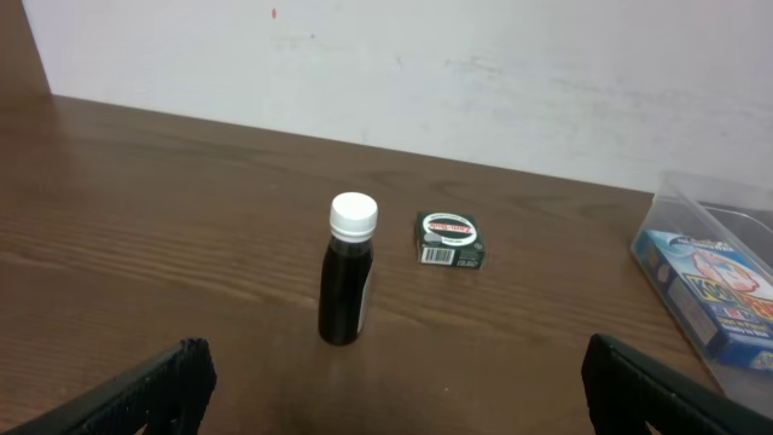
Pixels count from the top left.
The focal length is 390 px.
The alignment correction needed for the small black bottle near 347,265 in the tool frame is 2.7 cm to the left and 6.9 cm down.
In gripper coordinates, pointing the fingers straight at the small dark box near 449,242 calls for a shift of 5.9 cm to the right and 11.6 cm down.
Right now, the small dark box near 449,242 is 29.2 cm from the gripper tips.
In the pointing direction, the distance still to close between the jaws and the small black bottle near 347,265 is 14.7 cm.
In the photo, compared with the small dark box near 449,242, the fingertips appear lower.
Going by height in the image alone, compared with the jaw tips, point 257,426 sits lower.
